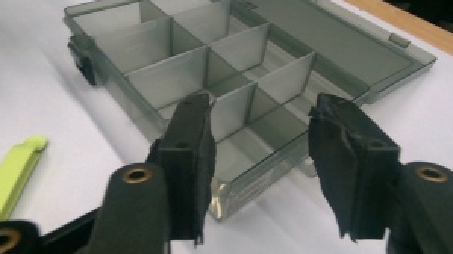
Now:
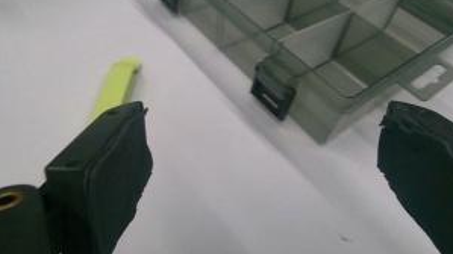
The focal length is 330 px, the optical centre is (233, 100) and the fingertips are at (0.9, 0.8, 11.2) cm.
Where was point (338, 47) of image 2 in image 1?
[249, 115]
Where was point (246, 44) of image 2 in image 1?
[146, 120]
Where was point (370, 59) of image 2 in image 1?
[284, 123]
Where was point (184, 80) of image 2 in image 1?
[89, 157]
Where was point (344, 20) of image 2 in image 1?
[248, 91]
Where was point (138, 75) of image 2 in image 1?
[42, 154]
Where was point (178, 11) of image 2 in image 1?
[96, 82]
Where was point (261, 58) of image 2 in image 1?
[156, 135]
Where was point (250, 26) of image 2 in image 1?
[145, 105]
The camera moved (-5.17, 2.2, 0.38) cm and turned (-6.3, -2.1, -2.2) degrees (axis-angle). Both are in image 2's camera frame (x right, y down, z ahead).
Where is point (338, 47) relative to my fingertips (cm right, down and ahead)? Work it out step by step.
In image 1: (249, 115)
Lens distortion: small
Corrected for the turn = (249, 115) rotated by (6.3, 2.1, 2.2) degrees = (261, 80)
Disparity in x = 261 - 338 = -77 px
Pixels from centre = 261 - 233 = 28 px
Depth = (focal length · move right - pixels from centre · move ahead) / disparity = (330 · (-5.17) - 28 · 0.38) / (-77) = (-1706.1 - 10.64) / (-77) = -1716.74 / (-77) = 22.3 cm
Right of the camera = (x - centre x) · depth / focal length = (338 - 233) · 22.3 / 330 = 7.1 cm
Down from the camera = (y - centre y) · depth / focal length = (47 - 100) · 22.3 / 330 = -3.6 cm
From the fingertips = (right, down, depth) - fingertips = (7.1, -3.6, 22.3) - (0.9, 0.8, 11.2) = (6.2, -4.4, 11.1) cm
Between the fingers? no
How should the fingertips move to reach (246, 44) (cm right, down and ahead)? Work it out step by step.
In image 1: (146, 120)
Lens distortion: small
Corrected for the turn = (146, 120) rotated by (6.3, 2.1, 2.2) degrees = (159, 81)
Disparity in x = 159 - 246 = -87 px
Pixels from centre = 159 - 233 = -74 px
Depth = (focal length · move right - pixels from centre · move ahead) / disparity = (330 · (-5.17) - (-74) · 0.38) / (-87) = (-1706.1 - (-28.12)) / (-87) = -1677.98 / (-87) = 19.3 cm
Right of the camera = (x - centre x) · depth / focal length = (246 - 233) · 19.3 / 330 = 0.8 cm
Down from the camera = (y - centre y) · depth / focal length = (44 - 100) · 19.3 / 330 = -3.3 cm
From the fingertips = (right, down, depth) - fingertips = (0.8, -3.3, 19.3) - (0.9, 0.8, 11.2) = (-0.1, -4.1, 8.1) cm
Between the fingers? no
